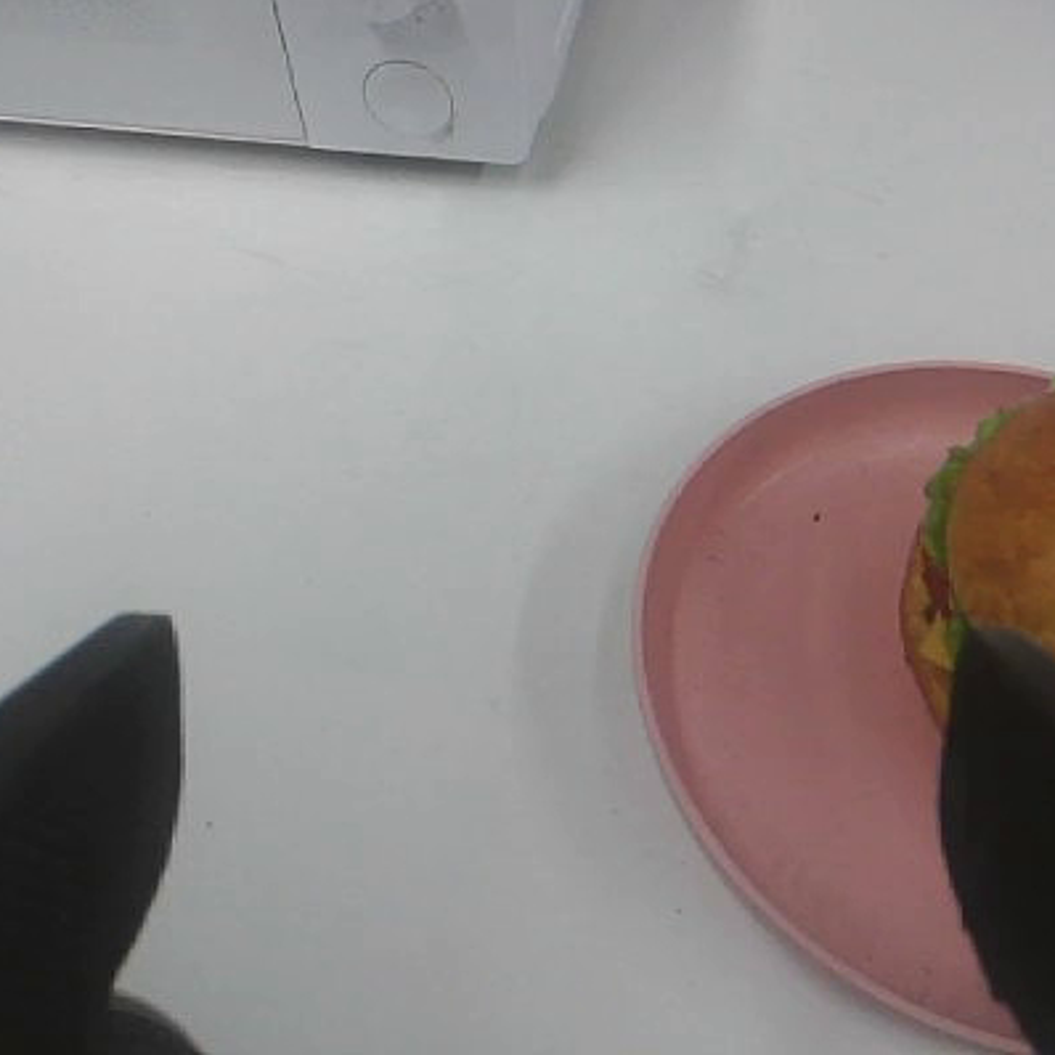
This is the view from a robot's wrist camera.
Along the camera's viewing axis, the round button located at (406, 99) is 51.4 centimeters out.
To fit around the round button located at (406, 99), the fingers should spread 3.4 centimeters.
The distance from the round button located at (406, 99) to the round pink plate located at (796, 735) is 28.1 centimeters.
